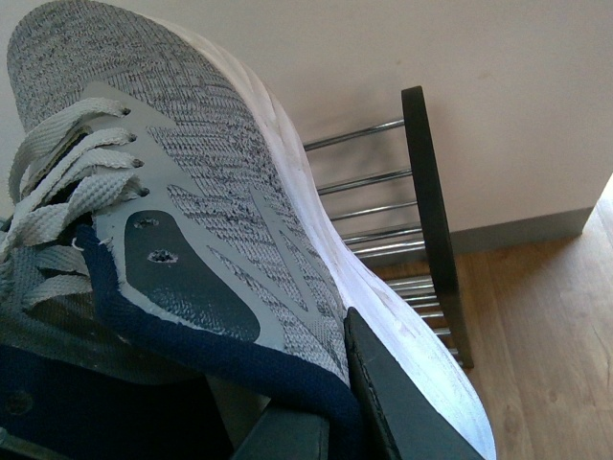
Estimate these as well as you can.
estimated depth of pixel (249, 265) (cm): 7.9
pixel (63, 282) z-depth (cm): 10.2
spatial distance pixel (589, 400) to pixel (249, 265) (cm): 79.3
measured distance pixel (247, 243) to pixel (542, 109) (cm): 48.6
